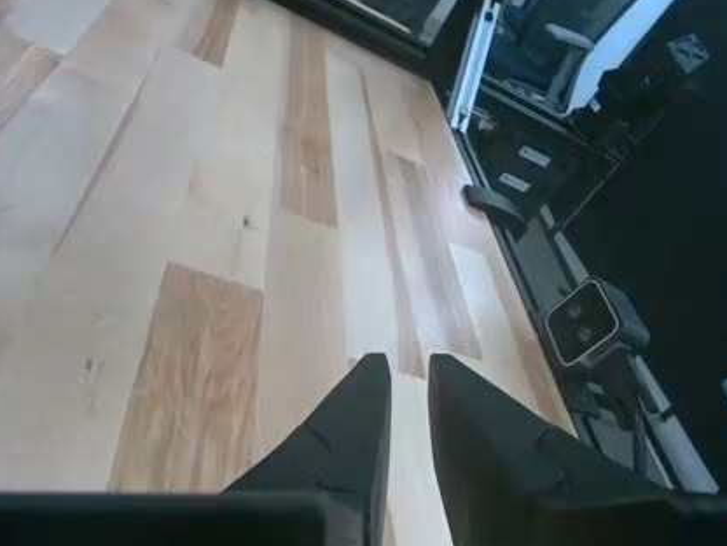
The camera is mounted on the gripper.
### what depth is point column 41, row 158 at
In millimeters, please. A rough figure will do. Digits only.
266

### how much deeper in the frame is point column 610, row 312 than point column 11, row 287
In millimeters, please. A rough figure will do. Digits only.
114

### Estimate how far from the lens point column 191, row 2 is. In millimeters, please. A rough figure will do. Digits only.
500

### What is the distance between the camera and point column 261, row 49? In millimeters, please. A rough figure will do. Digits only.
499

